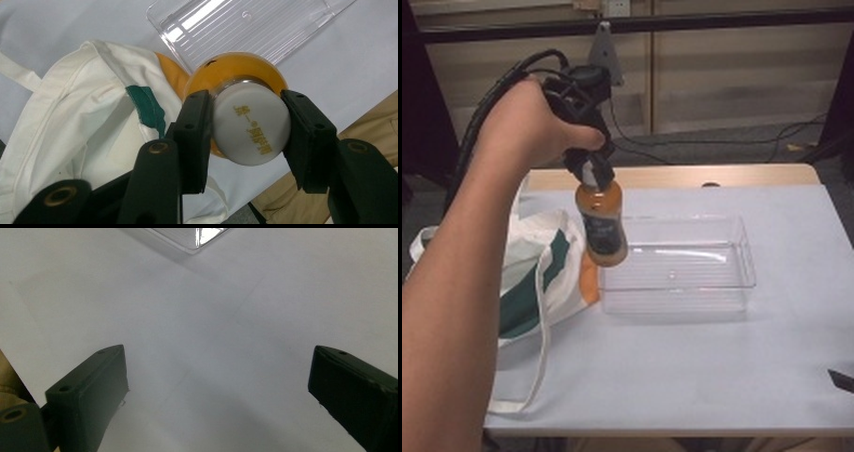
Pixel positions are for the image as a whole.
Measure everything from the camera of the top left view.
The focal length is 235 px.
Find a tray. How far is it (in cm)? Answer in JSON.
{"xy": [252, 7], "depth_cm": 38.0}
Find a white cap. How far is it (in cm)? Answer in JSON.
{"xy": [251, 124], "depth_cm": 8.9}
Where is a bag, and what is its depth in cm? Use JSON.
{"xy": [74, 121], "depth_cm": 28.6}
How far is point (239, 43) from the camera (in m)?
0.39
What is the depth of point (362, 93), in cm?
41.7
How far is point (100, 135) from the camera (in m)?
0.38
